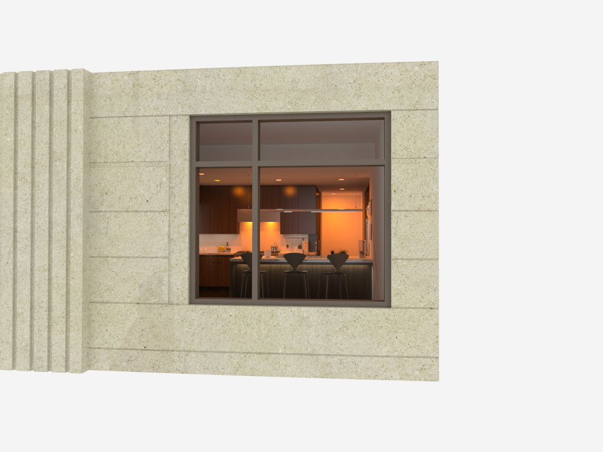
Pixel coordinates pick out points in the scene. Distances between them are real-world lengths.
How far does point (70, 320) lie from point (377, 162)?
3.96 m

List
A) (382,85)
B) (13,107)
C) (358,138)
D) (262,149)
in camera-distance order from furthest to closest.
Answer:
(262,149) > (358,138) > (13,107) > (382,85)

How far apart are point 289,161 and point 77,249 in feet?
8.69

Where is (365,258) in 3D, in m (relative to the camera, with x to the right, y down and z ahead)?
(1.26, 0.63, 10.33)

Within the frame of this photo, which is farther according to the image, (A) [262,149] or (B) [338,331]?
(A) [262,149]

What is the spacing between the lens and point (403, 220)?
5758 millimetres

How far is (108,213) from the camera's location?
20.2ft

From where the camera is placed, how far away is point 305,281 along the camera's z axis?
9.77 m

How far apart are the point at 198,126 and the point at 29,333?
3134mm

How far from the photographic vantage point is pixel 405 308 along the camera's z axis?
18.9ft

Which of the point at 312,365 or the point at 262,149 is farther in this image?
the point at 262,149

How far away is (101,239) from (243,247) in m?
7.19

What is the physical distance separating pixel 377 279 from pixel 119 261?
13.4 ft

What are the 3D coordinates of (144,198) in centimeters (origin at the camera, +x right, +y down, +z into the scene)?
(-183, -33, 609)

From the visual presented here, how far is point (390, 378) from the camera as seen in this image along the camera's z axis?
5.75 meters

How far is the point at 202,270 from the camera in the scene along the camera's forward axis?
1269cm

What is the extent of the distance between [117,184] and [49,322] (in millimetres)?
1801

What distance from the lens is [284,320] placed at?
19.3ft

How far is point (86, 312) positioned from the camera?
6.10 m

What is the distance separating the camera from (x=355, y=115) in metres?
5.90

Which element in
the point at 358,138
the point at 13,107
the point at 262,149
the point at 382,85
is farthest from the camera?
the point at 262,149

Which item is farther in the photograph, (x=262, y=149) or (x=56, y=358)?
(x=262, y=149)

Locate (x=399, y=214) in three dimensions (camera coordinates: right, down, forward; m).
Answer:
(1.08, -0.13, 5.76)
